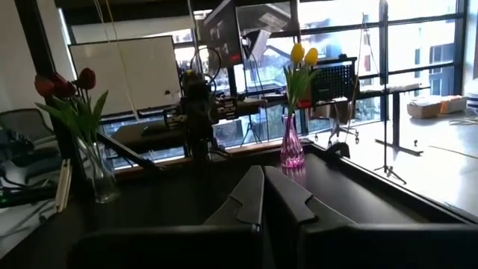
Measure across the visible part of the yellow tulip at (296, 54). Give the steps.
Actual span ≈ 4.9 cm
Edge pixels: (294, 62), (300, 44)
Span in pixels = √((300 − 294)² + (62 − 44)²) = 19 px
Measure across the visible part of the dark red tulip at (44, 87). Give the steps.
Actual span ≈ 4.5 cm
Edge pixels: (34, 82), (53, 92)
Span in pixels = √((53 − 34)² + (92 − 82)²) = 21 px
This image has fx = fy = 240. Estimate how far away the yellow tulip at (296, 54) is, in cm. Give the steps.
Distance = focal length × actual span ÷ span in pixels = 240 × 4.9 ÷ 19 = 61.9 cm
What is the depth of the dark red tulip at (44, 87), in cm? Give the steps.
Distance = focal length × actual span ÷ span in pixels = 240 × 4.5 ÷ 21 = 51.4 cm
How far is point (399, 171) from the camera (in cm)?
243.8
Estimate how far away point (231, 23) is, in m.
1.120
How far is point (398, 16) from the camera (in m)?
3.910
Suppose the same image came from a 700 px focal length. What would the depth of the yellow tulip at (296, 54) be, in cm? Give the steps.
Distance = focal length × actual span ÷ span in pixels = 700 × 4.9 ÷ 19 = 180.5 cm
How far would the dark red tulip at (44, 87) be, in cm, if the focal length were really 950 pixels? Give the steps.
Distance = focal length × actual span ÷ span in pixels = 950 × 4.5 ÷ 21 = 203.6 cm
